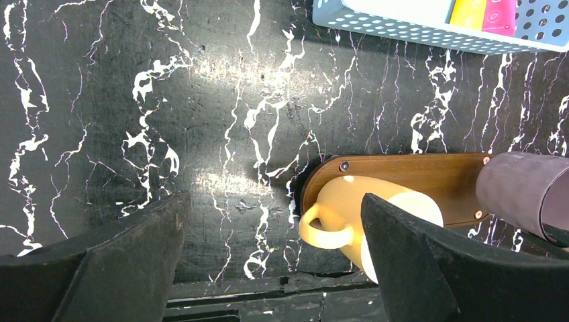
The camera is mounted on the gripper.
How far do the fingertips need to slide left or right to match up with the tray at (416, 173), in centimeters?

Right 16.9 cm.

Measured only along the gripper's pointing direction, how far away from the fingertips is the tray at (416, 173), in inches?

5.3 in.

